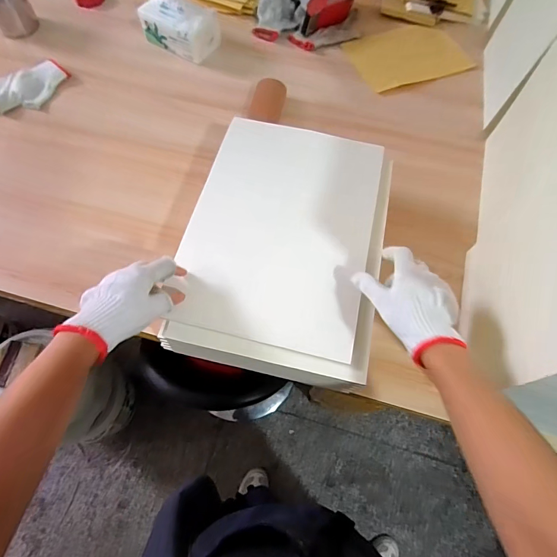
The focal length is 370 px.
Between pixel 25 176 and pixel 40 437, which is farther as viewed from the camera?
pixel 25 176

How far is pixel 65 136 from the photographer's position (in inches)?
28.75

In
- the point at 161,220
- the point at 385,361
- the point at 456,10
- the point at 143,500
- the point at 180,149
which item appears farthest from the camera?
the point at 143,500

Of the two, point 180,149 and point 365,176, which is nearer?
point 365,176

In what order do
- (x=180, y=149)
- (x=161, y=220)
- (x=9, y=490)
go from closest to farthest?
1. (x=9, y=490)
2. (x=161, y=220)
3. (x=180, y=149)

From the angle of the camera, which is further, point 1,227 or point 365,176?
point 1,227

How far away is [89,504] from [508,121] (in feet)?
4.93

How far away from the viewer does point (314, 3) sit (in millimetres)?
816

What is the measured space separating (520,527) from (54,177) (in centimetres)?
83.3

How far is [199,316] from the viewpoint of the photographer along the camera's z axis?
1.648 ft

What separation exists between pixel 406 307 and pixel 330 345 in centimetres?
12.3

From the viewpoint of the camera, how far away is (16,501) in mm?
317

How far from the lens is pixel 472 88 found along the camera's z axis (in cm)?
82.2

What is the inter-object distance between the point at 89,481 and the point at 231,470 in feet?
1.49

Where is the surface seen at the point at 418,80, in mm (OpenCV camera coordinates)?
(314, -444, 832)

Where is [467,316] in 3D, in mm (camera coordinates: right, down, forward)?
(291, 59, 573)

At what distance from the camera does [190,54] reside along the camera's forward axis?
0.79 m

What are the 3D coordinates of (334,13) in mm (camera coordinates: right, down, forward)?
(126, -600, 841)

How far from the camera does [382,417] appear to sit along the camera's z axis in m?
1.30

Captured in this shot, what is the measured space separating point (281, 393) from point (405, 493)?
1.692ft

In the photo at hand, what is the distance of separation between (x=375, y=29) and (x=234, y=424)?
3.980 ft

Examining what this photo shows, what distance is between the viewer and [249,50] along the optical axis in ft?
2.73

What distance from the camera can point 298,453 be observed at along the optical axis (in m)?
1.25
